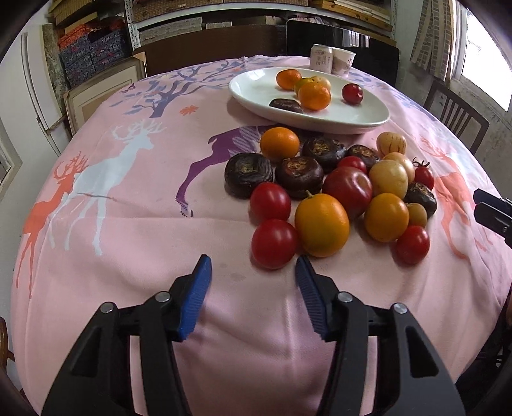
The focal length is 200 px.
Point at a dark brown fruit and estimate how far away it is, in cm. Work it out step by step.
Position in the image: (246, 171)
Opposite edges: (227, 186), (267, 158)
Apparent span = √((267 - 227)² + (186 - 158)²) = 49 px
Physical span ≈ 4.1 cm
Depth = focal length · physical span / apparent span = 200 · 4.1 / 49 = 16.7 cm
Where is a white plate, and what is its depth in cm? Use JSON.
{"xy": [253, 88], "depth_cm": 28.9}
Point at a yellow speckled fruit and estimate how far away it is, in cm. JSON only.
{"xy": [322, 226], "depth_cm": 11.1}
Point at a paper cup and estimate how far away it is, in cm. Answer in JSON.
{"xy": [344, 58], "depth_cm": 38.2}
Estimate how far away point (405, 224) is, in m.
0.11
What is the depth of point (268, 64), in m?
0.47
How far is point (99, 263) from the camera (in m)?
0.12
